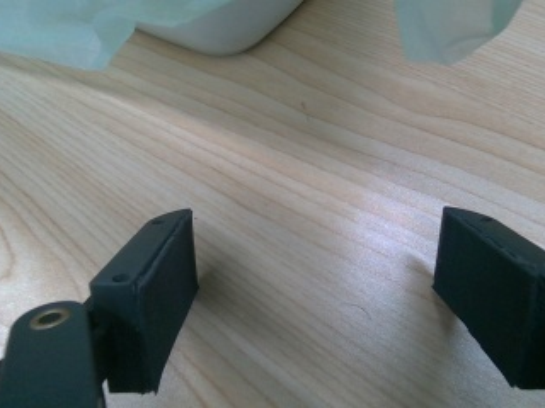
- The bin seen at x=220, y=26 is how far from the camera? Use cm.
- ~14.0 centimeters.
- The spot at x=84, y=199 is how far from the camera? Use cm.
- ~11.9 centimeters.
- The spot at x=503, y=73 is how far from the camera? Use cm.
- ~14.5 centimeters.
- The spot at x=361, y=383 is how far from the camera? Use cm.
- ~9.1 centimeters.
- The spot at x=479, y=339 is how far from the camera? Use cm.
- ~7.4 centimeters.
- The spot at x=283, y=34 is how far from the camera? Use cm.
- ~16.0 centimeters.
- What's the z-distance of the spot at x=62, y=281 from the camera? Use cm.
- ~10.6 centimeters.
